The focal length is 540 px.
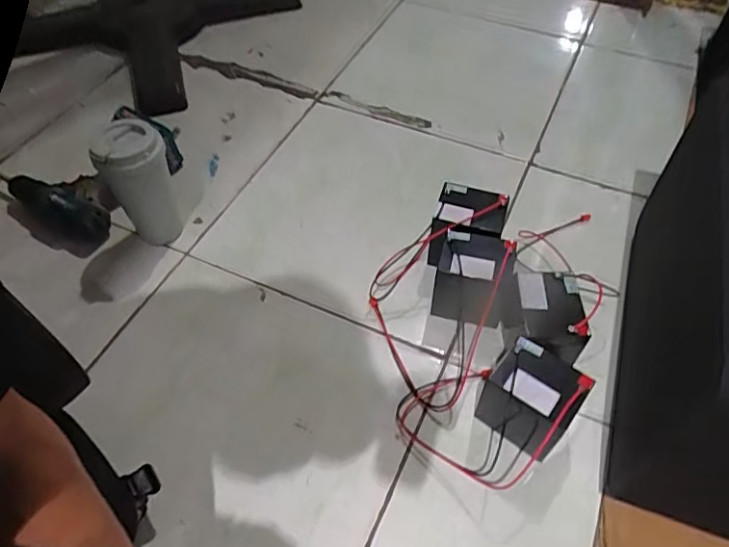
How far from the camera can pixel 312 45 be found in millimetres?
1197

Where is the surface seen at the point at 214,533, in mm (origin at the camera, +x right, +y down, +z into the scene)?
(-157, 272, 561)

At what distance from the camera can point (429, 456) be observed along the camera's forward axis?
599mm

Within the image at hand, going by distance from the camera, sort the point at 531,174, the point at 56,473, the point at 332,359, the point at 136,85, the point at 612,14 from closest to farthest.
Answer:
the point at 56,473 → the point at 332,359 → the point at 531,174 → the point at 136,85 → the point at 612,14

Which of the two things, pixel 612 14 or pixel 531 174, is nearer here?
pixel 531 174

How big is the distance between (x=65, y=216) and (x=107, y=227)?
0.181 feet

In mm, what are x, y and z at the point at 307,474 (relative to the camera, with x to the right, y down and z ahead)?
(-63, 221, 593)

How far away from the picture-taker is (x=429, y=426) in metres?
0.62

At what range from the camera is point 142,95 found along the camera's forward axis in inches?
38.61

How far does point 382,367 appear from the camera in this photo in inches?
26.37

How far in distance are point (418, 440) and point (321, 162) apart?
547mm

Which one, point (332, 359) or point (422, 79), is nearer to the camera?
point (332, 359)

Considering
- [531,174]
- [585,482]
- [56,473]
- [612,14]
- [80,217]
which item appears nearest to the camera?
[56,473]

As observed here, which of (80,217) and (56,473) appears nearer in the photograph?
(56,473)

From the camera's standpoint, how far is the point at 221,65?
1.01 meters

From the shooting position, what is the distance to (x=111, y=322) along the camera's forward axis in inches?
27.89

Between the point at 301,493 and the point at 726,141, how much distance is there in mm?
681

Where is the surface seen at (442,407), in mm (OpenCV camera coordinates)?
(91, 157, 630)

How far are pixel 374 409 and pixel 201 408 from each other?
0.20 meters

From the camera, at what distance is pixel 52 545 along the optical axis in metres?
0.34

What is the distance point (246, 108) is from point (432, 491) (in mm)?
705

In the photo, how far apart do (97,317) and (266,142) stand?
41.5 centimetres

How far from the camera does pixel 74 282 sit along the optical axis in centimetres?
74.7
